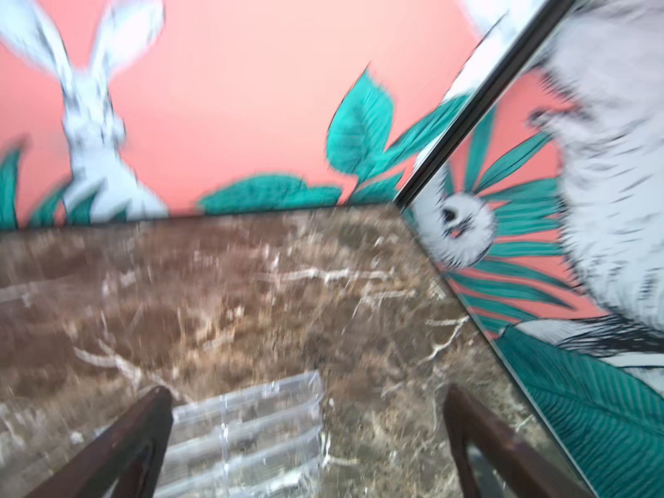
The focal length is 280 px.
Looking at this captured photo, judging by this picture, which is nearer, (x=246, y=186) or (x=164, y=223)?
(x=164, y=223)

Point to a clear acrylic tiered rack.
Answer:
(251, 426)

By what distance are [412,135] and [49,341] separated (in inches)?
26.87

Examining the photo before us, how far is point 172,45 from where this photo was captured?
0.30 metres

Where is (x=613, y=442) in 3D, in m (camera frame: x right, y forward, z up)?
(0.468, 0.530, -0.301)

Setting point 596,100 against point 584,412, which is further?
point 584,412

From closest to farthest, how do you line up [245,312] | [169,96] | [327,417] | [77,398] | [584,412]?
[77,398], [169,96], [327,417], [245,312], [584,412]

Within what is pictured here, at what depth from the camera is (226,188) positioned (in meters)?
0.49

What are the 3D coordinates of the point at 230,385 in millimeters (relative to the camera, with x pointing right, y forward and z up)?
(-133, 354, -164)

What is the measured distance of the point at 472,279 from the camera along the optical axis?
2.245 feet

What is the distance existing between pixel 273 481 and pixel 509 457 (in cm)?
34.0

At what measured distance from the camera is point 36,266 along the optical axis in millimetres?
325

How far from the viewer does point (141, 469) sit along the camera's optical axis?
3.07 inches

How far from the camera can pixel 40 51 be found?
0.25m

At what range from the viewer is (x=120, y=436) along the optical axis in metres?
0.07

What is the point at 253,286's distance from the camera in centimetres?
44.2

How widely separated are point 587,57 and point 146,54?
0.65 meters

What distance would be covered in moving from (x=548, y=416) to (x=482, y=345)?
184mm
